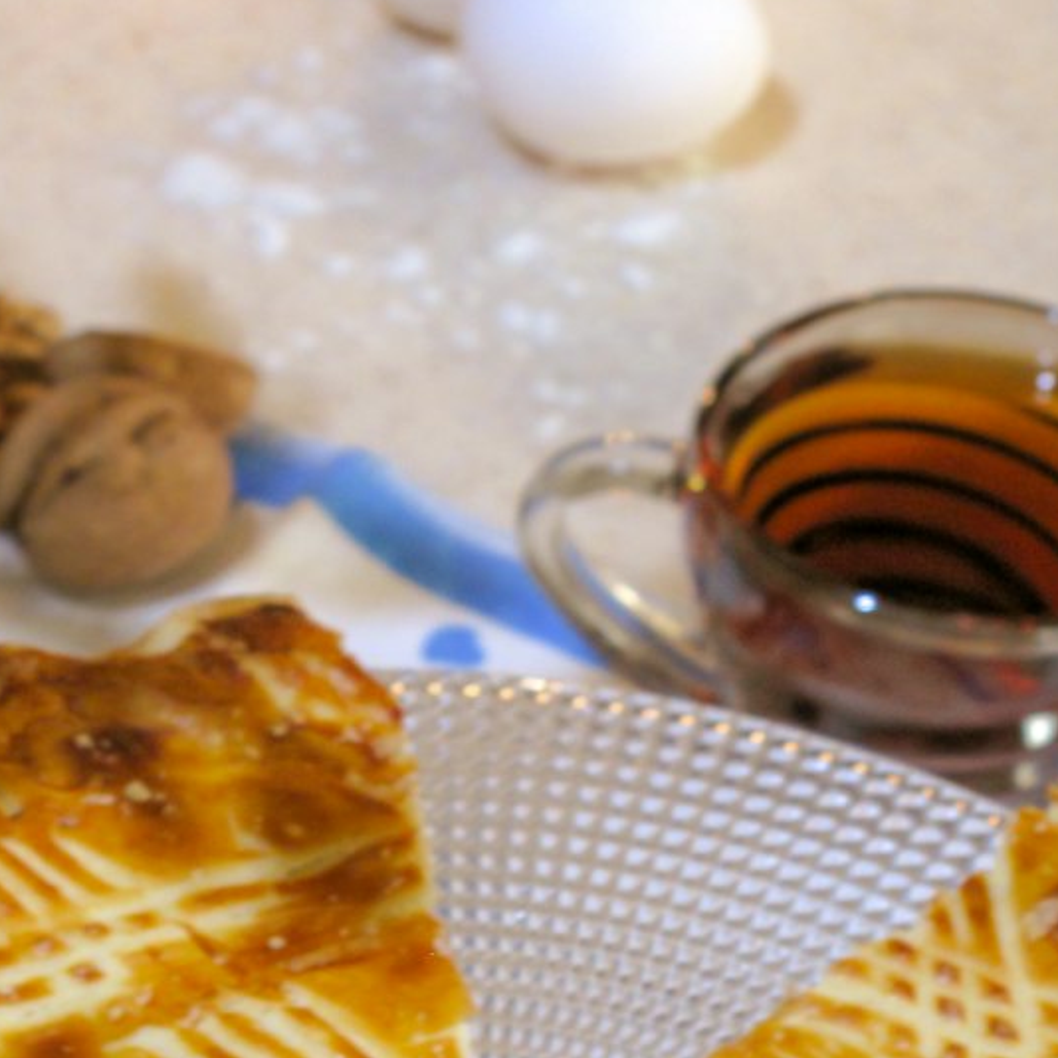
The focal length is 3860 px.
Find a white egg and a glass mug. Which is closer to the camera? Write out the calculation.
White egg: at (613, 42), depth ≈ 61.0 cm
Glass mug: at (920, 533), depth ≈ 54.5 cm
Comparison: 54.5 < 61.0
Closer: glass mug
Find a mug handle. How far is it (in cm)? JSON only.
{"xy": [601, 589], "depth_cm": 55.8}
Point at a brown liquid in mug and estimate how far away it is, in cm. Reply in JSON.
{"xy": [959, 486], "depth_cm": 54.4}
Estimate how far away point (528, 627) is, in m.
0.57
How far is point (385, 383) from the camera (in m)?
0.61
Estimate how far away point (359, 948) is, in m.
0.47
